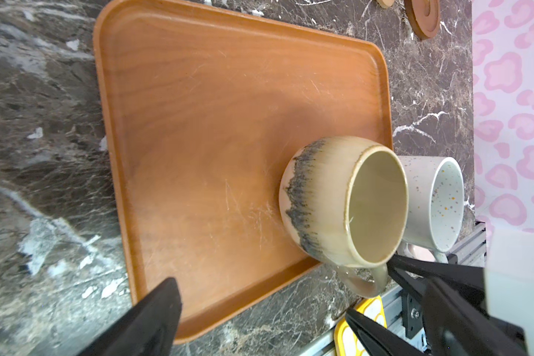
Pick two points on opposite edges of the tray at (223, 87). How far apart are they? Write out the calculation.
Actual span: about 22.2 cm
Edge pixels: (233, 12), (273, 291)
Span in pixels = sqrt((273 - 233)^2 + (291 - 12)^2) = 282 px
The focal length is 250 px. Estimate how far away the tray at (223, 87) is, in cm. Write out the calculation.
Distance from the camera = focal length * actual span / span in pixels = 250 * 22.2 / 282 = 19.7 cm
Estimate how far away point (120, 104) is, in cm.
15.9
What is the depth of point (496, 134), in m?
0.627
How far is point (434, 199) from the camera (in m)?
0.299
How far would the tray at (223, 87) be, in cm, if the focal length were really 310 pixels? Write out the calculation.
Distance from the camera = focal length * actual span / span in pixels = 310 * 22.2 / 282 = 24.4 cm
